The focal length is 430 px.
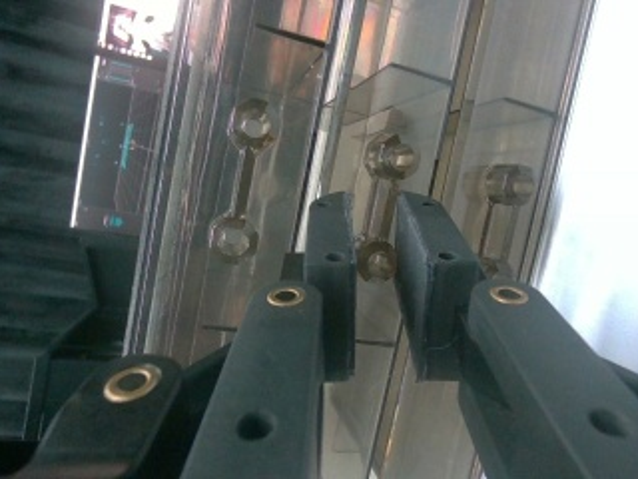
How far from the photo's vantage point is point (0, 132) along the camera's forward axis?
1.586m

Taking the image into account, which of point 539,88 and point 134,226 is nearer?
point 539,88

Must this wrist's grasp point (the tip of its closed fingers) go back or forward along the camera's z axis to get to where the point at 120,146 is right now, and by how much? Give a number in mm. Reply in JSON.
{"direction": "forward", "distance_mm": 1379}

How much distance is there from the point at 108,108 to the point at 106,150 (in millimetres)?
140

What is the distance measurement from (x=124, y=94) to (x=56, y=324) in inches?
36.15

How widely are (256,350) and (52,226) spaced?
1.873m

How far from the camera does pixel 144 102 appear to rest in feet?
4.874

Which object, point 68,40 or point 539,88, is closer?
point 539,88

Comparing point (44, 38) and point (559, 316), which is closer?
point (559, 316)

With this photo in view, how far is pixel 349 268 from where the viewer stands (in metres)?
0.082

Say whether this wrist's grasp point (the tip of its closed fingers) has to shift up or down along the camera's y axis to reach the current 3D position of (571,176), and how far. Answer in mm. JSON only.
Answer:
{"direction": "up", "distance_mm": 24}

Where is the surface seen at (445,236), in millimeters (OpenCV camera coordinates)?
(26, -1, 88)

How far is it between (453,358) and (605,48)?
0.095m

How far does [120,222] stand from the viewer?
1514mm

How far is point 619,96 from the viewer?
10.5 cm

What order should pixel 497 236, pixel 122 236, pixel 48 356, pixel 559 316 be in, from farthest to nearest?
pixel 122 236 → pixel 48 356 → pixel 497 236 → pixel 559 316

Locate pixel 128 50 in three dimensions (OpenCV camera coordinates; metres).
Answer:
(-0.654, -0.651, 1.517)

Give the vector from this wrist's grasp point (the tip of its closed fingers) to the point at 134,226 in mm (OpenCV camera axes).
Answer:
(-649, -51, 1408)

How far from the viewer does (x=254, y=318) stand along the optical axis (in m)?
0.072

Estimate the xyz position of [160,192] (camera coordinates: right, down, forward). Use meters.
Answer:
(-0.036, -0.011, 0.101)

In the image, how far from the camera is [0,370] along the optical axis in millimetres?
1674

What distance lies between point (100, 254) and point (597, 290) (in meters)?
1.568

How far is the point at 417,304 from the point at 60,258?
1.880m

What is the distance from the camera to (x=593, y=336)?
101mm

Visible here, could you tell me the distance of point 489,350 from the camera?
6.8 cm

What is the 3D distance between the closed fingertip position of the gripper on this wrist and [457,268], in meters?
0.033

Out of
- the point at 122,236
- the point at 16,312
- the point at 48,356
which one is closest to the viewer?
the point at 48,356
